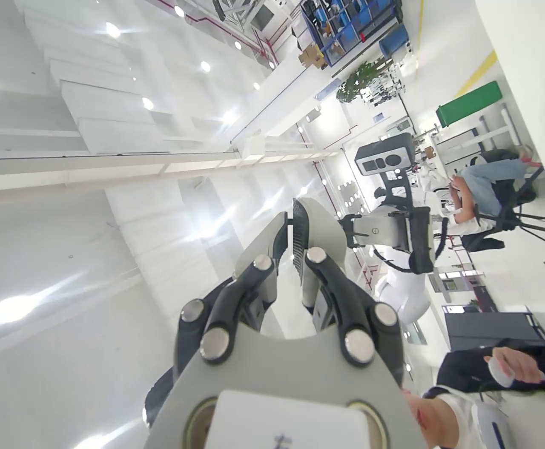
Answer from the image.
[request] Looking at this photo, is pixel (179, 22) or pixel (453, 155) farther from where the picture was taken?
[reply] pixel (179, 22)
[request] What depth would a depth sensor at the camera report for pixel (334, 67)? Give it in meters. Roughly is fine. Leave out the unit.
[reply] 4.5
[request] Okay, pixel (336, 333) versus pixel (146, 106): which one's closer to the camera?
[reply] pixel (336, 333)
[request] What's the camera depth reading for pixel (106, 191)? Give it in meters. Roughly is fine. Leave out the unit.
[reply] 4.1
